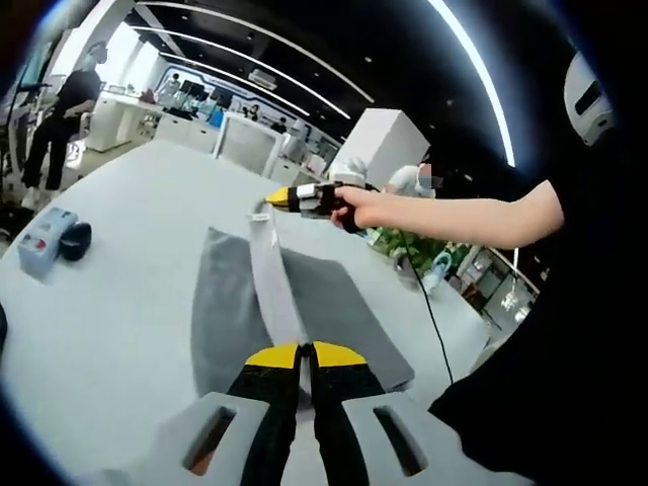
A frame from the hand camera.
So how far away from us is the grey towel at 304,304 in this picture (millimeters)?
Answer:
348
How far into the scene is the spot at 220,273, counting from the camera (millimeters)?
Answer:
302
Looking at this photo, what's the depth of the spot at 299,151 (millimeters)?
Answer:
3428
